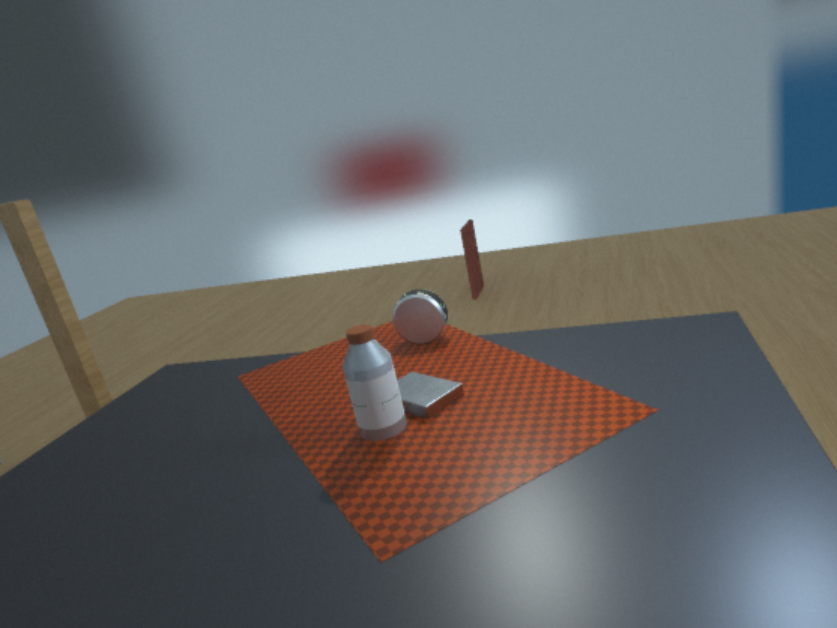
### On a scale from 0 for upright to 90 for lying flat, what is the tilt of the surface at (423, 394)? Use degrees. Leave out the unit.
90

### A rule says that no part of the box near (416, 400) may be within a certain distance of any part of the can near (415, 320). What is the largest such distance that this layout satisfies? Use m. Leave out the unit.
0.14

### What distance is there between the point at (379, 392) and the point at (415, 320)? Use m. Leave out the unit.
0.28

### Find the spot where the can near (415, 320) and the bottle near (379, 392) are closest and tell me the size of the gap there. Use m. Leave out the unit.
0.23

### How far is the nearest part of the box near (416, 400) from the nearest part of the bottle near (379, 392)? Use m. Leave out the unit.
0.01

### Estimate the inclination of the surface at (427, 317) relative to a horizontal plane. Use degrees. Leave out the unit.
90

